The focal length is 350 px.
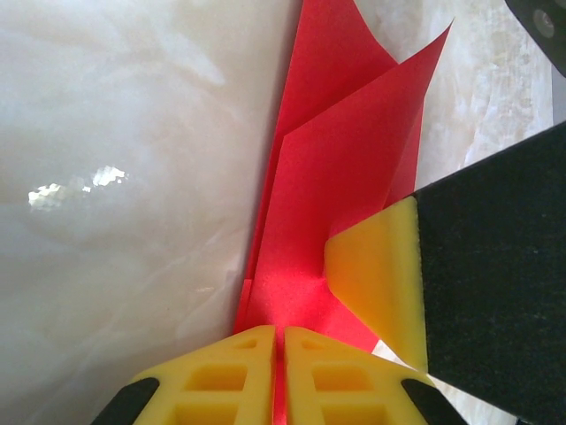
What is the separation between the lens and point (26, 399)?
0.198 ft

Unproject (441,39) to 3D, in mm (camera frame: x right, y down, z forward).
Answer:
(81, -86, 169)

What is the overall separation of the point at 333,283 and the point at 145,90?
0.232ft

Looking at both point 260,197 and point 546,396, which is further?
point 260,197

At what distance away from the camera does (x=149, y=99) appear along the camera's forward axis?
0.073 meters

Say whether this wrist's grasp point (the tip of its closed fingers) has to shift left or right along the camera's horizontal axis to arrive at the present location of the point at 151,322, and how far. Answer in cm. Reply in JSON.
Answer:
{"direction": "left", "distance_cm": 2.8}

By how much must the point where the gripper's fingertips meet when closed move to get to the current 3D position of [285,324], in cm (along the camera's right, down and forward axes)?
(0.2, -0.2, 0.9)

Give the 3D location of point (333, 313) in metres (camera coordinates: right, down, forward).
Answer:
(0.019, 0.034, 0.119)

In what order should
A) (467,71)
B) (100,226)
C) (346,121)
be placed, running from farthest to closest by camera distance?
1. (467,71)
2. (346,121)
3. (100,226)

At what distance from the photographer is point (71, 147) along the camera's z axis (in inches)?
2.49

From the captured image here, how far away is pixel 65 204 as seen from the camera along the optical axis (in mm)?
63

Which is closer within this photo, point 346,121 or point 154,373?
point 154,373

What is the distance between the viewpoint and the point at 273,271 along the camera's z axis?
0.323ft

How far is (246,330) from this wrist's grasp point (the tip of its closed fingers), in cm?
1.3

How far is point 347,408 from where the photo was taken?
5.8 centimetres

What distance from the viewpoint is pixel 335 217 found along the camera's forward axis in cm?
11.7

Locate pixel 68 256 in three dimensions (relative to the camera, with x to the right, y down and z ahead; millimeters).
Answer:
(-39, 8, 64)

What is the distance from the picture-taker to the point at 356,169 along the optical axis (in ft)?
0.409

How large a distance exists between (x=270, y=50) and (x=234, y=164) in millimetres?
35

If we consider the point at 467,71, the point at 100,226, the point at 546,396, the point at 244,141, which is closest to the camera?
the point at 546,396

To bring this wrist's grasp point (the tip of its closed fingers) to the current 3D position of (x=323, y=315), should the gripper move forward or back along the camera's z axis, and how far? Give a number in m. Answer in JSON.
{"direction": "forward", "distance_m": 0.022}

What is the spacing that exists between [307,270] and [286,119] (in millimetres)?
46

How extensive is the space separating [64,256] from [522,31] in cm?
37.6

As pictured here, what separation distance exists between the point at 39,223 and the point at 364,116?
104mm

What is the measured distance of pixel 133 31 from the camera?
0.230ft

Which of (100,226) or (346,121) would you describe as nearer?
(100,226)
